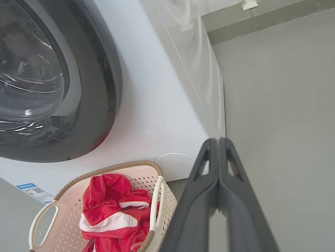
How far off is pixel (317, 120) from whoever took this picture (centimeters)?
56.7 centimeters
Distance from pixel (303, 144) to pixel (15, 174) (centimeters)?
75.5 centimeters
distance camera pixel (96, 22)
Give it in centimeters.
34.4 centimeters
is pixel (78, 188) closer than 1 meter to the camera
Yes
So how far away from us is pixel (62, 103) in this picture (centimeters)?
47.4 centimeters
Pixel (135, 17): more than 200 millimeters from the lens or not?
Yes
